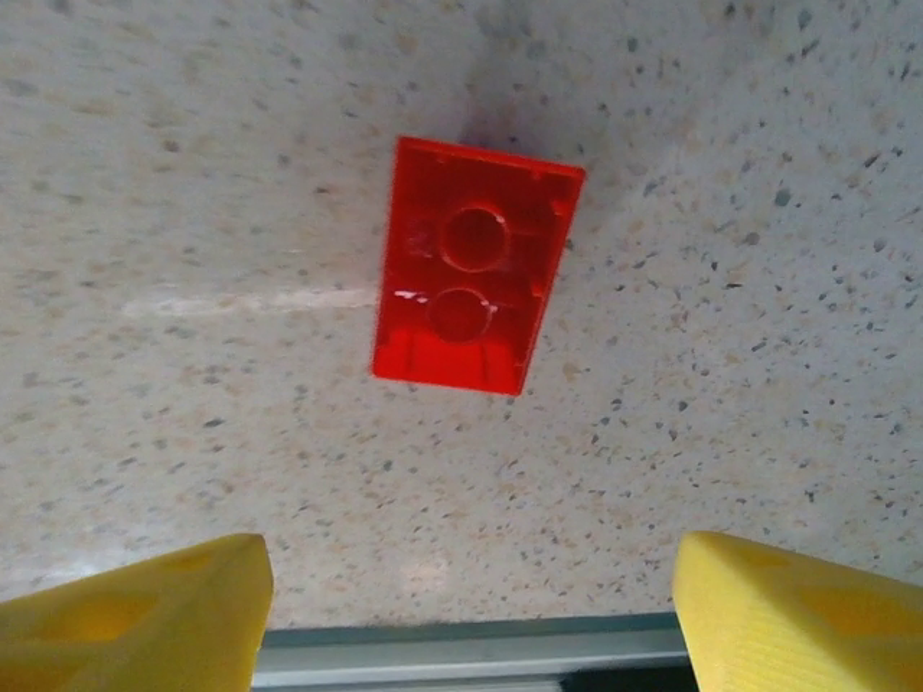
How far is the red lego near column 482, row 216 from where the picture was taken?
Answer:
10.1 cm
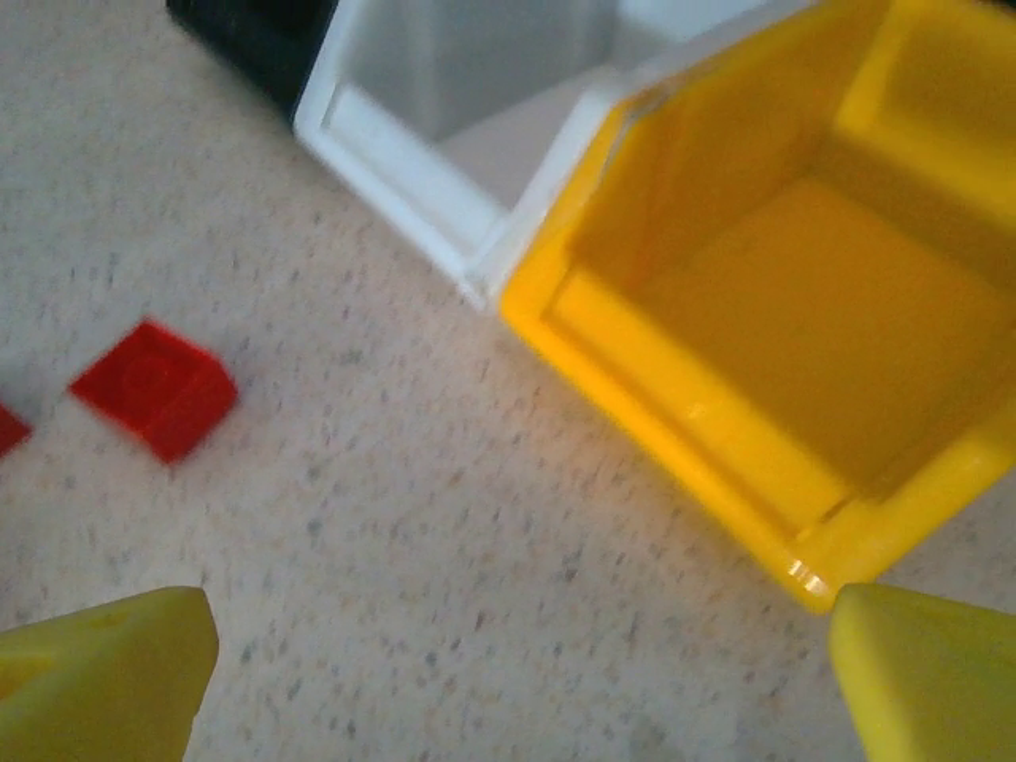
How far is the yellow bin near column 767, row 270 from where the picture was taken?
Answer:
23.8 cm
